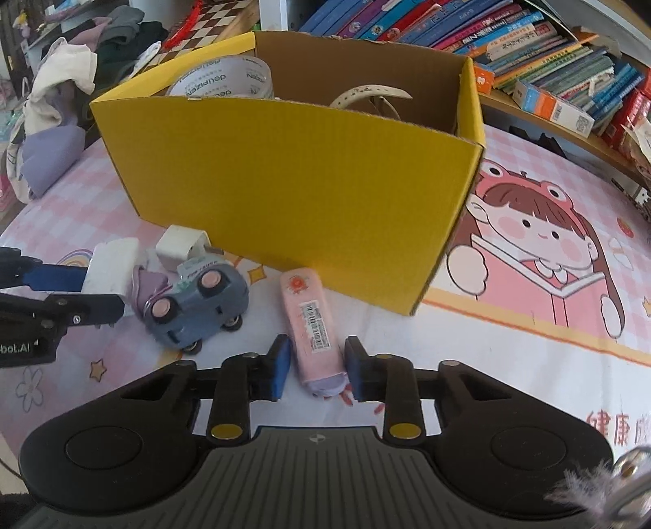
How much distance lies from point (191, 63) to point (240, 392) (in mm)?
273

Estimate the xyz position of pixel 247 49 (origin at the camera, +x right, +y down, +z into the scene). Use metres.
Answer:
(-0.073, -0.245, 0.264)

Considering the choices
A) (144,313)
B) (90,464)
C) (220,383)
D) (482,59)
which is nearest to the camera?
(90,464)

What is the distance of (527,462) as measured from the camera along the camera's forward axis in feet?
0.12

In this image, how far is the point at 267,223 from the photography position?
16.6 centimetres

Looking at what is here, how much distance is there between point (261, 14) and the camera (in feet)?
1.15

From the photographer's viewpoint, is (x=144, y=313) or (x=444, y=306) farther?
(x=444, y=306)

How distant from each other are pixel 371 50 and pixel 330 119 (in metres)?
0.21

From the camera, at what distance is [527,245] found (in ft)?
0.71

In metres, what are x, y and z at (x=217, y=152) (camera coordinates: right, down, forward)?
(-0.049, -0.059, 0.138)

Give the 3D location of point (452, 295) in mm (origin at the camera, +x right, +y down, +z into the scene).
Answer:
(92, 17, 189)

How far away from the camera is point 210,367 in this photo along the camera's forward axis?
0.529 feet

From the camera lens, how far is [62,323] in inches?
4.28

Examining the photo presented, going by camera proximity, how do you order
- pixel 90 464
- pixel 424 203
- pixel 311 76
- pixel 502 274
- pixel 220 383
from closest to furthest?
pixel 90 464, pixel 220 383, pixel 424 203, pixel 502 274, pixel 311 76

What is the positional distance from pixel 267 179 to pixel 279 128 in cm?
3.0

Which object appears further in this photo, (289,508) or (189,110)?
(189,110)

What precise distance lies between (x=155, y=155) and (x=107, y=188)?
176 mm

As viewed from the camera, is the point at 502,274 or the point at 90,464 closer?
the point at 90,464

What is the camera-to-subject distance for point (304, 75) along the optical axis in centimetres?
28.4

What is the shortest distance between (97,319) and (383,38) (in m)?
0.55

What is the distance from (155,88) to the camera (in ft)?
0.62

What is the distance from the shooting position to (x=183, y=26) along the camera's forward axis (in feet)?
1.26

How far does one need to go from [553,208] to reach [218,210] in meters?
0.33
